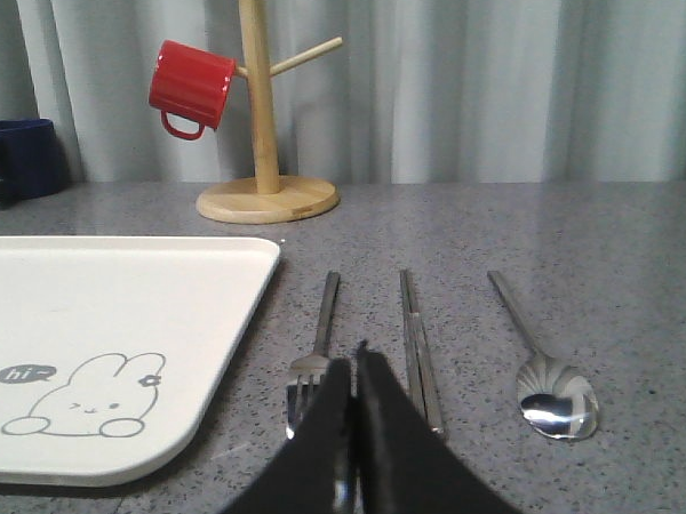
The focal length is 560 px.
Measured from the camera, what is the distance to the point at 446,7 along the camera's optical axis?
593 mm

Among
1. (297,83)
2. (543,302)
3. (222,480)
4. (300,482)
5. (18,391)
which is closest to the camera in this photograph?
(300,482)

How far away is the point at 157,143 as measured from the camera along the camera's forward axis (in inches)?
27.57

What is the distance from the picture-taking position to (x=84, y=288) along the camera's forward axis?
40.7 centimetres

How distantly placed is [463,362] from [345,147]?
40.5 cm

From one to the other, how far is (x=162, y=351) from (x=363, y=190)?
36.2 centimetres

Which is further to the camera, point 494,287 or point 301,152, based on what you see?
point 301,152

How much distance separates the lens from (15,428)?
0.880 ft

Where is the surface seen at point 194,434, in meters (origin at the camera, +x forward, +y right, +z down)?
(0.263, -0.068, 0.082)

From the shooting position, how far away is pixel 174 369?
1.020 ft

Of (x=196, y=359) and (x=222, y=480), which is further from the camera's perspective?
(x=196, y=359)

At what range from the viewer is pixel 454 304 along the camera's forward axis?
0.38m

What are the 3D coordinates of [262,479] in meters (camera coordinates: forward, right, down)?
(0.073, -0.010, 0.028)

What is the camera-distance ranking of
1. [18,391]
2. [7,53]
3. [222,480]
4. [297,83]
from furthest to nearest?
[7,53], [297,83], [18,391], [222,480]

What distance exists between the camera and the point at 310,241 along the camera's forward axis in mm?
490

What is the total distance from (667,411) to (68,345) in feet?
1.06

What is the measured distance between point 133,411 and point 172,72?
33.8 cm

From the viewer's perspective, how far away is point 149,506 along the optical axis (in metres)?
0.23

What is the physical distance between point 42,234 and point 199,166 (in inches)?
8.67

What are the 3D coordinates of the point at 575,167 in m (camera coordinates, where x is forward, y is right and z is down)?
(0.650, 0.269, -0.104)

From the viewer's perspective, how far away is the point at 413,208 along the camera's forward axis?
22.59 inches

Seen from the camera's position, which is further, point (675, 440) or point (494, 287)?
point (494, 287)

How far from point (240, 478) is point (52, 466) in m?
0.07
